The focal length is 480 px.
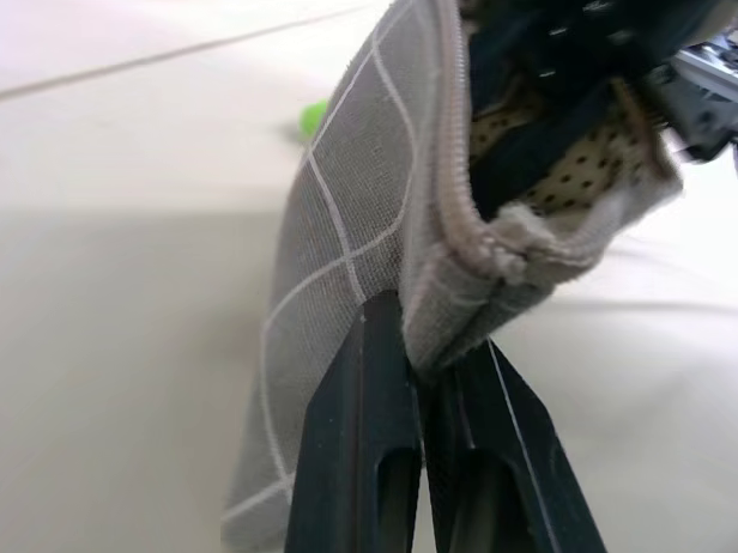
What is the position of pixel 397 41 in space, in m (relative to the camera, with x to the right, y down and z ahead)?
(0.006, -0.054, 0.109)

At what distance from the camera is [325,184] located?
11.8 centimetres

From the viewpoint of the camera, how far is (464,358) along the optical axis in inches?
2.64

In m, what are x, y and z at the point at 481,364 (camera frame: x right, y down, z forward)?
(0.016, 0.013, 0.067)

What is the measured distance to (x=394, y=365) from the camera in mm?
64

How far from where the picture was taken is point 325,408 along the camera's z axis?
2.44 inches

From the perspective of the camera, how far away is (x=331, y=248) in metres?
0.109

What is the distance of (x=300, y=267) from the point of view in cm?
11.7

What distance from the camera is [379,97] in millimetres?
110

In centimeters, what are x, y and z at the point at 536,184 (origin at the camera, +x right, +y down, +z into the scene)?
(5.5, -3.0, 15.5)

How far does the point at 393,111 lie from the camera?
0.103m

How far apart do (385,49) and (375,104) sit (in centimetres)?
1.5

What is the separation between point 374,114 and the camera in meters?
0.110

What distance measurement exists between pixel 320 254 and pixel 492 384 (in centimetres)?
5.9
